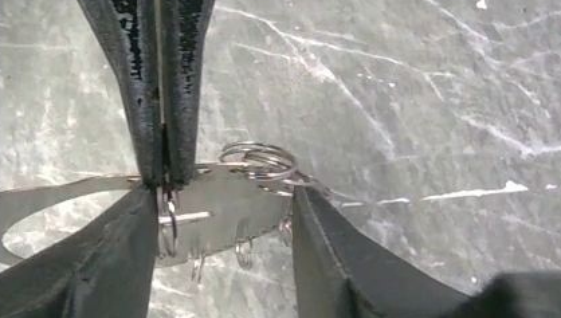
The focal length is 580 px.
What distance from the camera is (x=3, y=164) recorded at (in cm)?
41.0

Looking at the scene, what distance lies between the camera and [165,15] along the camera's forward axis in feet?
0.38

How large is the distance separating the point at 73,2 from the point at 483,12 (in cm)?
37.5

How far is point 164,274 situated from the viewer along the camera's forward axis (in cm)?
42.0

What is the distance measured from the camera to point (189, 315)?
0.42 m

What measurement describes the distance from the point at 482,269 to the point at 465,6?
0.799ft

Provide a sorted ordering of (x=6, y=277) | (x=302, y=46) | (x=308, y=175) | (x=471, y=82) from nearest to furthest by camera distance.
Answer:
(x=6, y=277) → (x=308, y=175) → (x=302, y=46) → (x=471, y=82)

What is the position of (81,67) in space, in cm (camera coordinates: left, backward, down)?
(15.5, -44.3, -7.1)

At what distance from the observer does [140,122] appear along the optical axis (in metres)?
0.13

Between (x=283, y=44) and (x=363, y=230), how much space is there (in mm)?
167

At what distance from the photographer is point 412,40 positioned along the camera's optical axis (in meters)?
0.53

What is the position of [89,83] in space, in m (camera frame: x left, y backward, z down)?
(0.148, -0.442, -0.058)

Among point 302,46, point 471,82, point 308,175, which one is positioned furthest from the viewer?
point 471,82

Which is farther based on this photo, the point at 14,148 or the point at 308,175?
the point at 308,175

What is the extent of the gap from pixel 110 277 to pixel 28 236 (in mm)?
340

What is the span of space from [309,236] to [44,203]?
1.143 feet

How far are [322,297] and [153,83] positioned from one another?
0.194 feet

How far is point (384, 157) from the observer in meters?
0.49

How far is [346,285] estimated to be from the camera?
0.269 ft

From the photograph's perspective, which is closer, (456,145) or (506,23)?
(456,145)

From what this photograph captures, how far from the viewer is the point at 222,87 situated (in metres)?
0.47

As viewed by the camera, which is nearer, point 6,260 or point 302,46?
point 6,260

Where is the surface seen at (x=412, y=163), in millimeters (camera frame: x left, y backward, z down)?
(-110, -496, 3)
